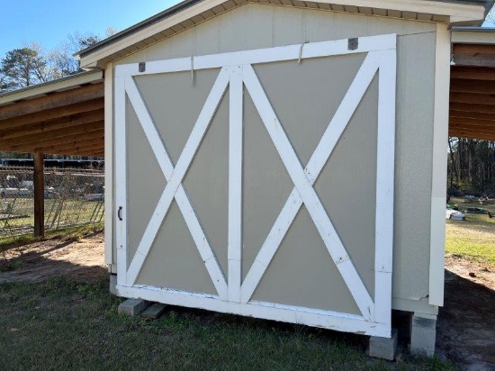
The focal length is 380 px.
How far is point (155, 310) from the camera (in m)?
4.02
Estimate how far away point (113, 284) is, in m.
4.36
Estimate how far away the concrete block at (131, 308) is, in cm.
398.6
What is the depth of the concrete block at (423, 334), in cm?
313.5
